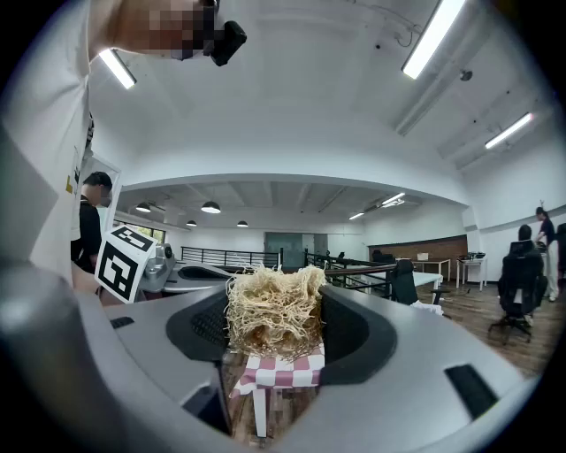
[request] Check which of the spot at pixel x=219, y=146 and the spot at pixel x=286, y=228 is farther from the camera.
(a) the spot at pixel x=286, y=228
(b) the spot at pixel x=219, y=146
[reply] (a) the spot at pixel x=286, y=228
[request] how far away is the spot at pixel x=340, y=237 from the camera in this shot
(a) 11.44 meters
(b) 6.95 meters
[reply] (b) 6.95 meters
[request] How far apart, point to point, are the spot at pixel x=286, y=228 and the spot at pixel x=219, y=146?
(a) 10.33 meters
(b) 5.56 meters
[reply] (b) 5.56 meters
